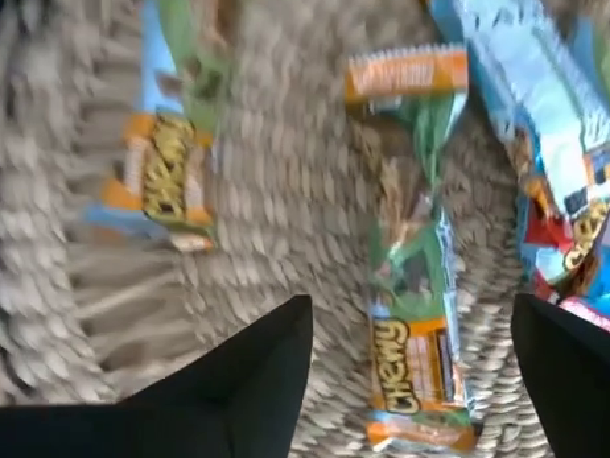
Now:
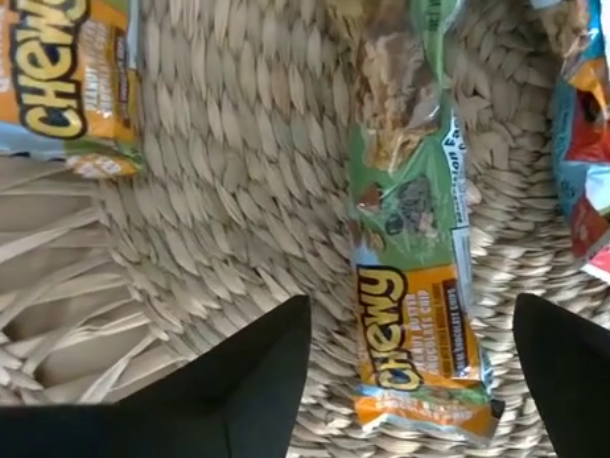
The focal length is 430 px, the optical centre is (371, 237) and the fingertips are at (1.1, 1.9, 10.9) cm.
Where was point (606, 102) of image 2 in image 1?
[549, 204]
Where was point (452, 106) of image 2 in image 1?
[443, 204]
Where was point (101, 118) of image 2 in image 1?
[194, 208]
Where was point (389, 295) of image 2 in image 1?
[397, 339]
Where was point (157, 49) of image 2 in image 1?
[231, 158]
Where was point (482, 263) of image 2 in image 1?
[467, 317]
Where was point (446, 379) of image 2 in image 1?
[439, 404]
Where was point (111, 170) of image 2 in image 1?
[196, 244]
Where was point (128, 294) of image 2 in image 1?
[195, 337]
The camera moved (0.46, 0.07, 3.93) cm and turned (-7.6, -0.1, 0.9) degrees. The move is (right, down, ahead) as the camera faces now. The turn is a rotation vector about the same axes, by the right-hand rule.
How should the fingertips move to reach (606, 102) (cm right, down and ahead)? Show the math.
Same point in image 1: (549, 204)
Lens distortion: small
With the camera's turn undone = (549, 204) rotated by (7.6, 0.1, -0.9) degrees = (552, 143)
Parallax in x = 552 - 606 = -54 px
Pixels from centre = 552 - 371 = 181 px
Depth = (focal length * move right - pixels from centre * move ahead) / parallax = (430 * 0.46 - 181 * 3.93) / (-54) = (197.8 - 711.33) / (-54) = -513.53 / (-54) = 9.5 cm
Right of the camera = (x - centre x) * depth / focal length = (606 - 371) * 9.5 / 430 = 5.2 cm
Down from the camera = (y - centre y) * depth / focal length = (102 - 237) * 9.5 / 430 = -3.0 cm
Offset = (right, down, depth) - fingertips = (5.2, -3.0, 9.5) - (1.1, 1.9, 10.9) = (4.1, -4.9, -1.4) cm
Between the fingers? no
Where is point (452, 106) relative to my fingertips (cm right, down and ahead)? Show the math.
Same point in image 1: (443, 204)
Lens distortion: small
With the camera's turn undone = (443, 204) rotated by (7.6, 0.1, -0.9) degrees = (444, 145)
Parallax in y = 145 - 106 = 39 px
Pixels from centre = 145 - 237 = -92 px
Depth = (focal length * move down - pixels from centre * move ahead) / parallax = (430 * 0.07 - (-92) * 3.93) / 39 = (30.1 - (-361.56)) / 39 = 391.66 / 39 = 10.0 cm
Right of the camera = (x - centre x) * depth / focal length = (452 - 371) * 10.0 / 430 = 1.9 cm
Down from the camera = (y - centre y) * depth / focal length = (106 - 237) * 10.0 / 430 = -3.0 cm
Offset = (right, down, depth) - fingertips = (1.9, -3.0, 10.0) - (1.1, 1.9, 10.9) = (0.8, -4.9, -0.9) cm
Between the fingers? no
